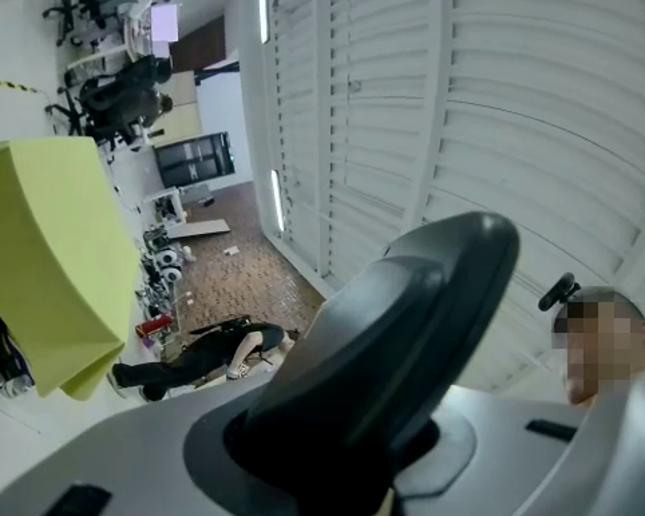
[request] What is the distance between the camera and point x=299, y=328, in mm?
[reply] Point x=299, y=328 sits about 2816 mm away.
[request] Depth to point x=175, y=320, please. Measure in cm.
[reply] 281 cm.
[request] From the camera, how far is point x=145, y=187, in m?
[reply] Its depth is about 3.79 m.
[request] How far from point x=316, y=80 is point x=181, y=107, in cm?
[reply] Around 445 cm, point to point.
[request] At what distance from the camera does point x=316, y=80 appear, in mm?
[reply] It's about 1944 mm away.
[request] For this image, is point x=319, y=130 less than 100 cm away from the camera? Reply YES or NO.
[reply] NO.
